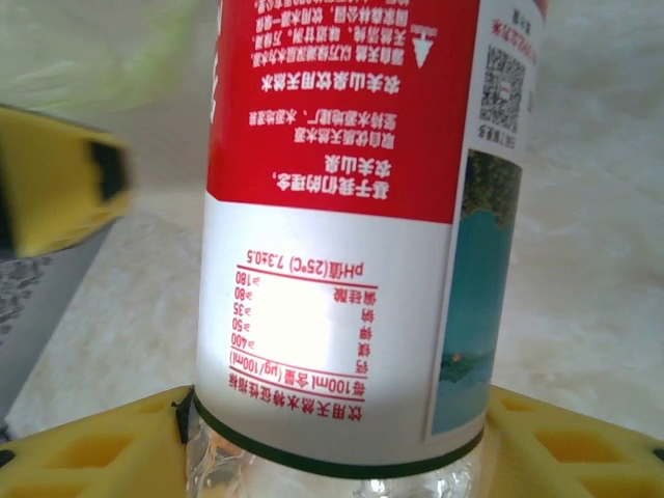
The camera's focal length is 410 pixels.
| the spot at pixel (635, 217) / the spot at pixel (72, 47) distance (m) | 0.35 |
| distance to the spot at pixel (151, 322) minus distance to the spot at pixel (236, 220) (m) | 0.43 |
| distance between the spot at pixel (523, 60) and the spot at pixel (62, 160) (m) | 0.15 |
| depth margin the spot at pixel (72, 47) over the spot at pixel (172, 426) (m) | 0.16 |
